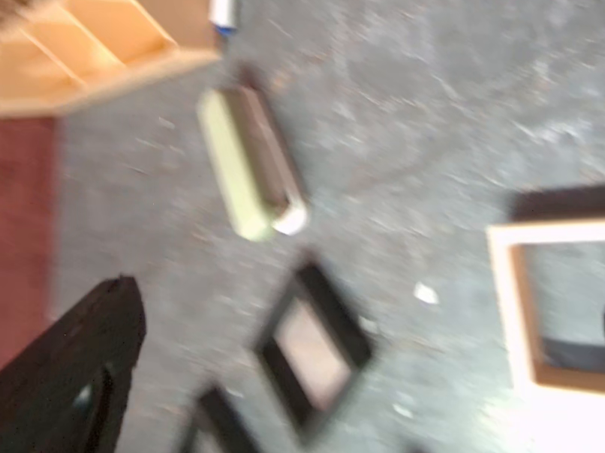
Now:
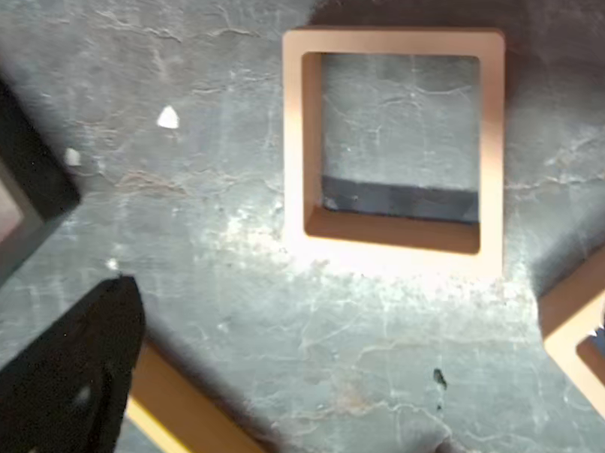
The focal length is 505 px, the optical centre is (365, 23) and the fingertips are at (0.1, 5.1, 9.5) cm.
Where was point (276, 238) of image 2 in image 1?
[511, 388]
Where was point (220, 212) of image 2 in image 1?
[471, 368]
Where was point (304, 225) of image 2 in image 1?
[531, 376]
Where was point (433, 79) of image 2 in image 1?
out of view
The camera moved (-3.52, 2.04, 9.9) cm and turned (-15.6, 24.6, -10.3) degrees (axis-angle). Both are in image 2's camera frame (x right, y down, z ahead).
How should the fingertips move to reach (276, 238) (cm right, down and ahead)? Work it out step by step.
Match in image 1: (511, 388)
Lens distortion: small, but non-square pixels can throw off triangulation
Depth by eye ≈ 18.9 cm
Right of the camera ≈ -3.3 cm
Down from the camera ≈ 7.5 cm
From the fingertips = (right, down, depth) − fingertips = (-3.3, 7.5, 18.9) − (0.1, 5.1, 9.5) = (-3.4, 2.4, 9.4) cm
Is that point where the fingertips would close? no
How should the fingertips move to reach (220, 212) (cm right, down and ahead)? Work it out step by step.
Match in image 1: (471, 368)
Lens distortion: small, but non-square pixels can throw off triangulation
Depth by eye ≈ 19.4 cm
Right of the camera ≈ -5.6 cm
Down from the camera ≈ 6.8 cm
From the fingertips = (right, down, depth) − fingertips = (-5.6, 6.8, 19.4) − (0.1, 5.1, 9.5) = (-5.7, 1.7, 9.9) cm
Is that point where the fingertips would close? no
